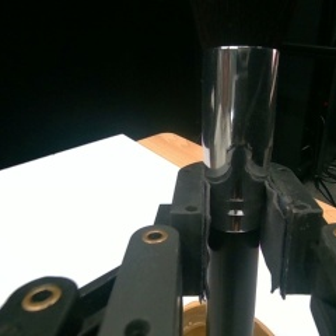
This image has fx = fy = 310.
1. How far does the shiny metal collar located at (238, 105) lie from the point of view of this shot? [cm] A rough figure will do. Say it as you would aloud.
Eight centimetres.
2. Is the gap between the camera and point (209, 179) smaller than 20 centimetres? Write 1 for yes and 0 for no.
1
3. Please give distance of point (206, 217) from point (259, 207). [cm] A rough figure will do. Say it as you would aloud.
Two centimetres.
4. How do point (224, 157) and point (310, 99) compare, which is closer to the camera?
Point (224, 157).
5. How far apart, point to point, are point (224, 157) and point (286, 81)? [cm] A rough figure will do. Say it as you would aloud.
One hundred forty-nine centimetres.
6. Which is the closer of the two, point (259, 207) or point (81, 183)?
Point (259, 207).
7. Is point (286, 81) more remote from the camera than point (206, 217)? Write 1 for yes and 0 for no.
1
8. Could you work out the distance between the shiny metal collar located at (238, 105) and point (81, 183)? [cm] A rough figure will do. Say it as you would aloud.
Thirty-eight centimetres.
